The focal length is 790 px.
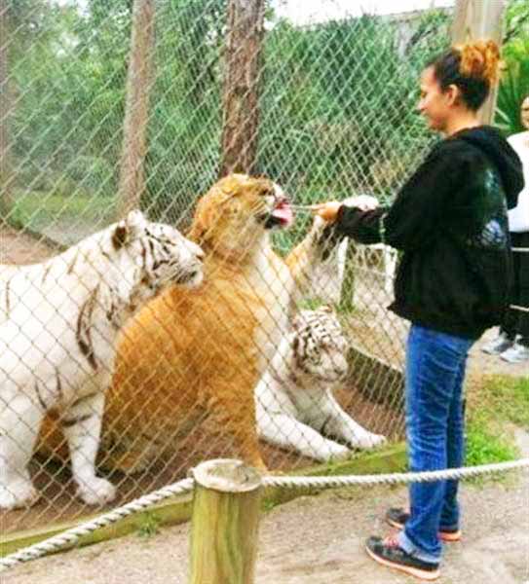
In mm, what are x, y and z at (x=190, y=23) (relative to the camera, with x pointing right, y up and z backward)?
(-486, 1763, -5219)

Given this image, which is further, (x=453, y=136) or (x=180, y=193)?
(x=180, y=193)

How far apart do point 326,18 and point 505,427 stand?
2466 mm

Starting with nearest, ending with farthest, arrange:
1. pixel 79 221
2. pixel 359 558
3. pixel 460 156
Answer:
1. pixel 460 156
2. pixel 359 558
3. pixel 79 221

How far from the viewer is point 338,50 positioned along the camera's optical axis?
12.7 feet

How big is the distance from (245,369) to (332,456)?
2.26 feet

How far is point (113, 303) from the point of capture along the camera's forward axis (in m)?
3.09

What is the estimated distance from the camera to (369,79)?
4.10 meters

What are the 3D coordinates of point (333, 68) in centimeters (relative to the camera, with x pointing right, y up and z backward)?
(37, 120, -427)

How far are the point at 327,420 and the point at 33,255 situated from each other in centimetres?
442

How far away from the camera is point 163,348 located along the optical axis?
339cm

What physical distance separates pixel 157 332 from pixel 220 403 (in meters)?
0.41

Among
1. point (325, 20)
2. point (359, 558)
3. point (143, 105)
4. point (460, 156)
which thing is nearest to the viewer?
point (460, 156)

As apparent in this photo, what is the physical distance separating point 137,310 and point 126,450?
708mm

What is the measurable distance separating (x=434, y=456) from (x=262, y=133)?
7.49 feet

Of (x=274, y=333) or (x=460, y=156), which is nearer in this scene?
(x=460, y=156)

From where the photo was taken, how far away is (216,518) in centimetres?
147

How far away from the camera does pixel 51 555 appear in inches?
115

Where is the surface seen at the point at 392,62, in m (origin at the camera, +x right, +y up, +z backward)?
(0.65, 1.16, -4.02)

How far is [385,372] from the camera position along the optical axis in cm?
467

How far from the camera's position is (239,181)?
3.28 meters

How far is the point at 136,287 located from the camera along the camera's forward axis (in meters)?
3.11

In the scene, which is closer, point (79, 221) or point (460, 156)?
point (460, 156)
